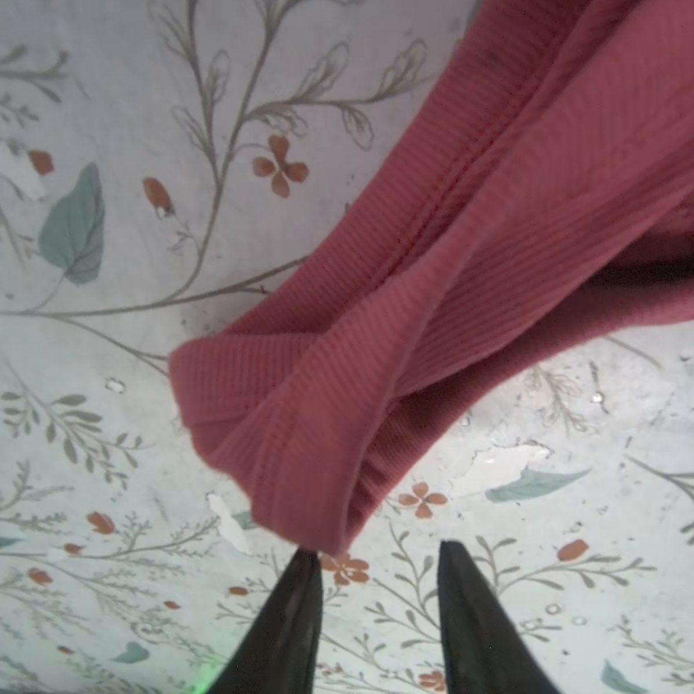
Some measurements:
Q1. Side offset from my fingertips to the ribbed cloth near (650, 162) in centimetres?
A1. 5.0 cm right

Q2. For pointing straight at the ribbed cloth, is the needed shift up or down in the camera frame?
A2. up

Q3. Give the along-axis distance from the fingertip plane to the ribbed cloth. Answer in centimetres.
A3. 1.7 cm

